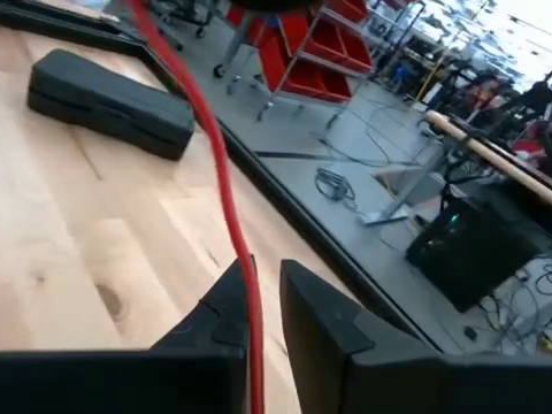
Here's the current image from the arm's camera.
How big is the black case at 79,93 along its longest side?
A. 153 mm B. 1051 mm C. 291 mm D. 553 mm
A
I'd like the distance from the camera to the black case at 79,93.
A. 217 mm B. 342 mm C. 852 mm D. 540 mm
B
